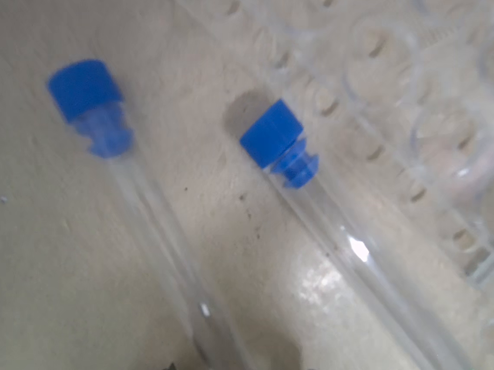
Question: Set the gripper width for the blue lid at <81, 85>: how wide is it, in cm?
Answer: about 1.6 centimetres

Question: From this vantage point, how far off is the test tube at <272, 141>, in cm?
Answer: about 7.8 centimetres

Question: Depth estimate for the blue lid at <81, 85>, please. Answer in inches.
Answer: about 3.1 inches

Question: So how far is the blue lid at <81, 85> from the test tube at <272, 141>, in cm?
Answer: about 5.3 centimetres

